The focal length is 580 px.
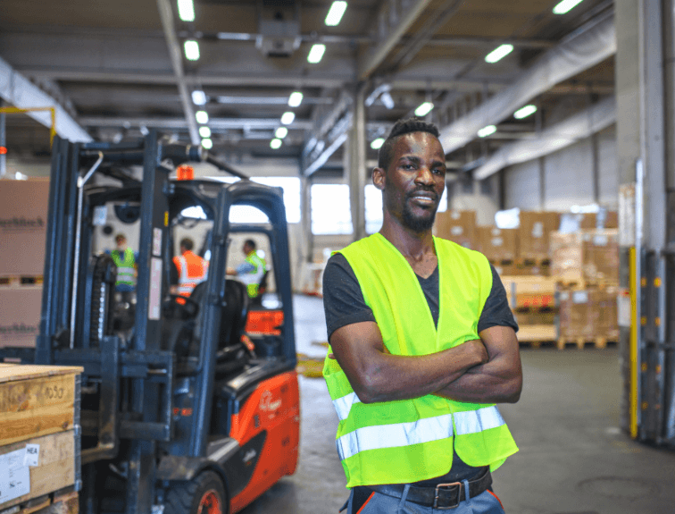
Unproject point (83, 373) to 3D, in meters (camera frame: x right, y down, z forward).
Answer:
(-1.32, 0.60, 3.02)

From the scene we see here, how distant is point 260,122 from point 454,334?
58.4ft

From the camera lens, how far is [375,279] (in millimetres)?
1606

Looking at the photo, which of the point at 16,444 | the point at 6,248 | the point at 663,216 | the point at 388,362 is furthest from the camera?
the point at 663,216

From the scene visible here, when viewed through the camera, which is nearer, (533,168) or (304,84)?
(304,84)

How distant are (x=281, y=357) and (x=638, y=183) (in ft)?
12.3

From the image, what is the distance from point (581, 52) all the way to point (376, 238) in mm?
10679

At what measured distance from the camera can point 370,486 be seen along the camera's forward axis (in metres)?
1.54

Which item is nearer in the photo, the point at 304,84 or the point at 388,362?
the point at 388,362

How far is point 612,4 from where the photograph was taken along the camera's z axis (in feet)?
35.1

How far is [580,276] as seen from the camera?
11.7 meters

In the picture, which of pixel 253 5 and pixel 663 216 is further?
pixel 253 5

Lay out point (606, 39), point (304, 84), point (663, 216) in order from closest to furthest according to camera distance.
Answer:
1. point (663, 216)
2. point (606, 39)
3. point (304, 84)

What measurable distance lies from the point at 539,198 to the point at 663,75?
16.0 meters

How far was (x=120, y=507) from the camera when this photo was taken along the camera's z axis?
302 cm

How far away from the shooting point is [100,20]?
11.6 meters

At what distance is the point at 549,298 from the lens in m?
11.8

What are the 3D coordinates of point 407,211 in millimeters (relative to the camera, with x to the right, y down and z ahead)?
(205, -133, 1694)

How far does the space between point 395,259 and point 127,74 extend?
1265cm

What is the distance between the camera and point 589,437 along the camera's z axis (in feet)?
18.6

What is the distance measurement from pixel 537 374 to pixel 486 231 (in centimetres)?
471

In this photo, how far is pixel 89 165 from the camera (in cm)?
320

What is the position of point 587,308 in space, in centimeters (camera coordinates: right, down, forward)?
(498, 103, 1152)
